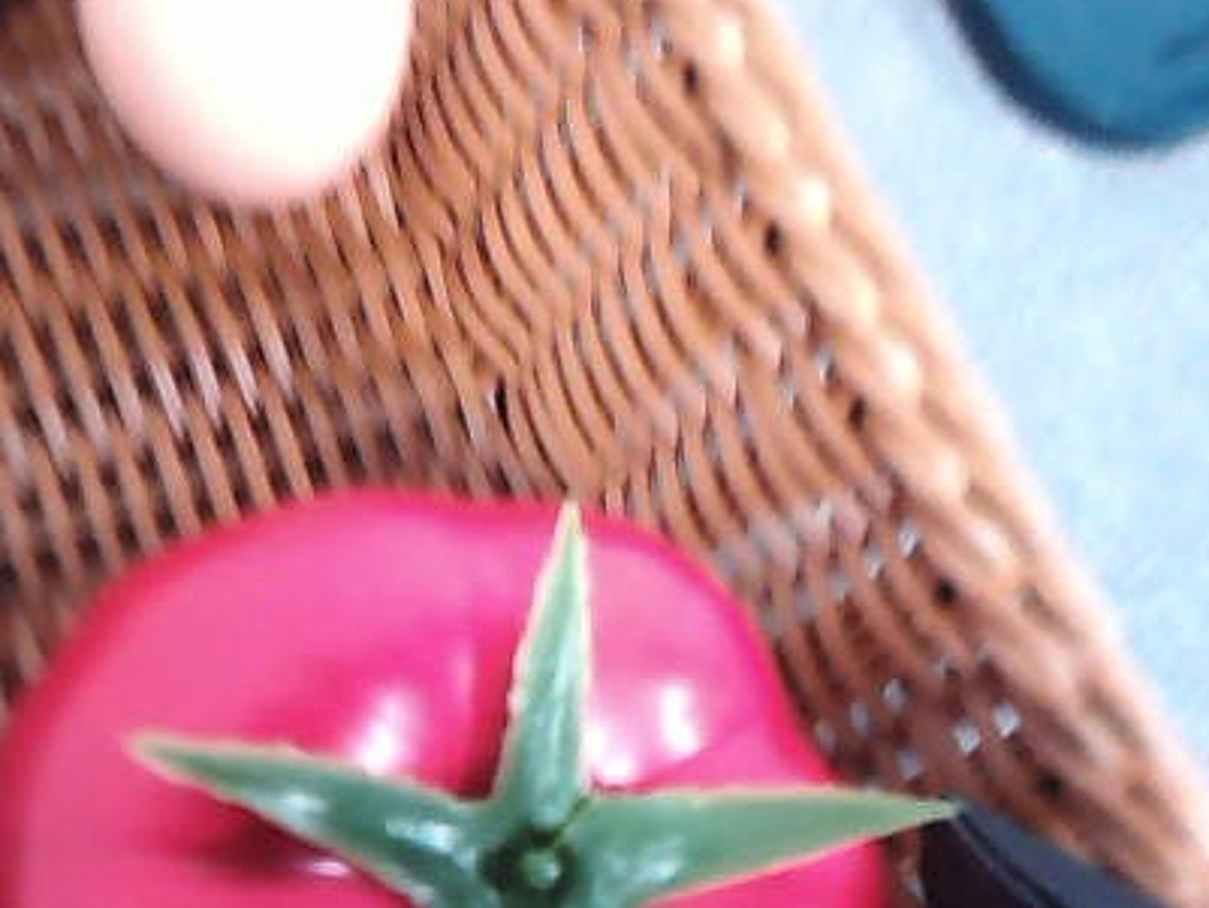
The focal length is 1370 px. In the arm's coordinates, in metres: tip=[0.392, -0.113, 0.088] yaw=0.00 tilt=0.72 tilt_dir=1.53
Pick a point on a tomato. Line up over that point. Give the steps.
Tomato: at (426, 888)
Going straight down, the gripper lands at: (443, 840)
Gap right in the picture ≈ -0.002 m
Gap up in the picture ≈ -0.006 m
Picture right, in the arm's axes = (cos(yaw), sin(yaw)) = (cos(0.00), sin(0.00)) = (1.000, 0.000)
Picture up, in the arm's axes = (-sin(yaw), cos(yaw)) = (0.000, 1.000)
Move = gap right · picture right + gap up · picture up = -0.002 · (1.000, 0.000) + (-0.006) · (0.000, 1.000) = (-0.002, -0.006) m
Goal = tip + move = (0.392, -0.113) + (-0.002, -0.006) = (0.390, -0.119) m
Length of the move = √((-0.002)² + (-0.006)²) = 0.006 m
Lined up before the move (within 0.02 m)? 0.006 < 0.02, so yes
